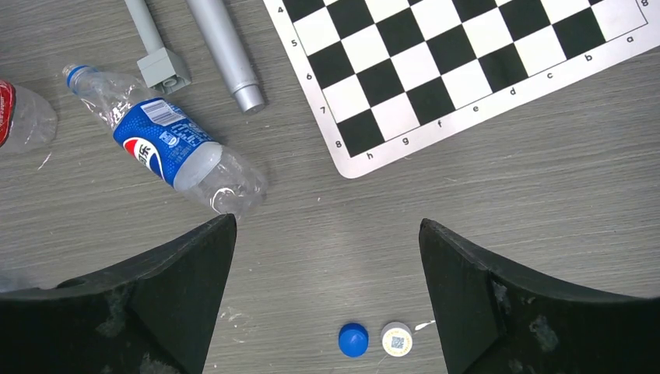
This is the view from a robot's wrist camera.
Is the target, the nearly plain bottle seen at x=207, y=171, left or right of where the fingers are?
left

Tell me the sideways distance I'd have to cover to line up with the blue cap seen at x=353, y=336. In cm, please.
2.5 centimetres to the right

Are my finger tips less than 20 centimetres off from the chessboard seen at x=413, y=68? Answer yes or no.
no

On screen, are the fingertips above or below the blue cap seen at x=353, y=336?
above

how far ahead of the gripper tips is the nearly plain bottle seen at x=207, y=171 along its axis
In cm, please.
around 11.6 centimetres

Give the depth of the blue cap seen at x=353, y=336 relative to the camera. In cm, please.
around 33.0 centimetres

